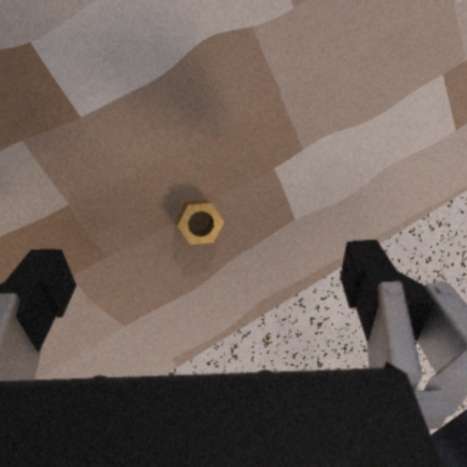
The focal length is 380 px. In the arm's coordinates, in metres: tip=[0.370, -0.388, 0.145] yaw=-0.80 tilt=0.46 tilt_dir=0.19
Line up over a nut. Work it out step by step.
Nut: at (208, 230)
Going straight down, the gripper lands at: (187, 224)
Offset right in the picture ≈ 0.009 m
Offset up in the picture ≈ -0.003 m
Picture right, in the arm's axes = (cos(yaw), sin(yaw)) = (cos(-0.80), sin(-0.80)) = (0.697, -0.717)
Picture up, in the arm's axes = (-sin(yaw), cos(yaw)) = (0.717, 0.697)
Move = offset right * picture right + offset up * picture up = 0.009 * (0.697, -0.717) + (-0.003) * (0.717, 0.697) = (0.004, -0.009) m
Target = tip + move = (0.370, -0.388) + (0.004, -0.009) = (0.374, -0.397) m
Length of the move = sqrt(0.004^2 + (-0.009)^2) = 0.010 m
Lined up before moving (within 0.02 m)? 0.010 < 0.02, so yes
